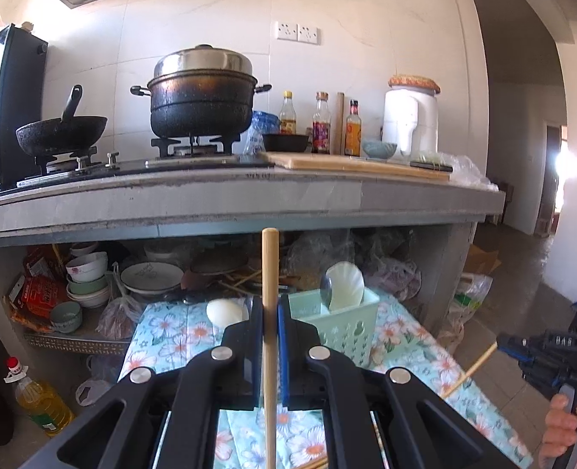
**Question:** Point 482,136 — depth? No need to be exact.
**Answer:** 125 cm

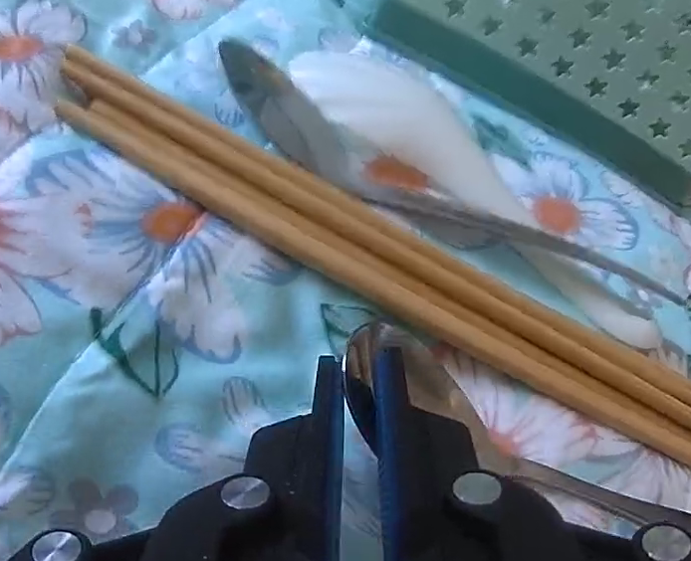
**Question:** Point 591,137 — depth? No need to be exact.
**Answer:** 27 cm

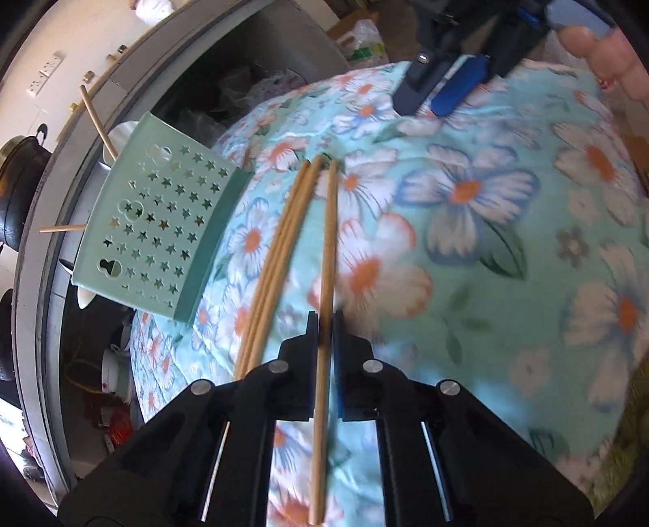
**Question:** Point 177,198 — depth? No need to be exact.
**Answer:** 21 cm

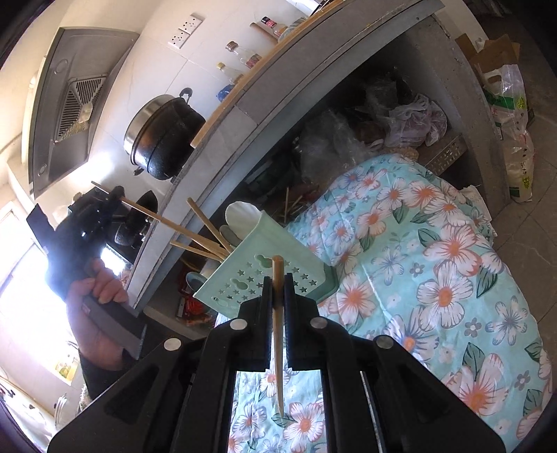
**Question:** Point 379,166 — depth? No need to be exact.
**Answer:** 38 cm

